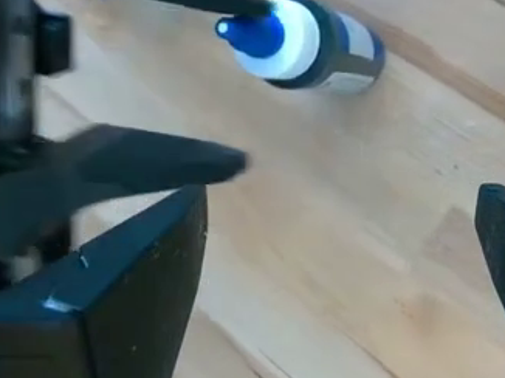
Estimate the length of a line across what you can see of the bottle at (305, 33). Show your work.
Real size ≈ 3.1 cm
Edge pixels: (281, 87), (319, 3)
Size in pixels = √((319 - 281)² + (87 - 3)²) = 92 px
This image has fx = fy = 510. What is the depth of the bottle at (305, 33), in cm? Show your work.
Depth = focal length × real size / size in pixels = 510 × 3.1 / 92 = 17.2 cm
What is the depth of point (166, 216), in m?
0.088
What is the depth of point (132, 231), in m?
0.081
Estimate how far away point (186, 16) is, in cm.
29.1
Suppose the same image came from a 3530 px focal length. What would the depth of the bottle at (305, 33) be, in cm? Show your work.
Depth = focal length × real size / size in pixels = 3530 × 3.1 / 92 = 118.9 cm
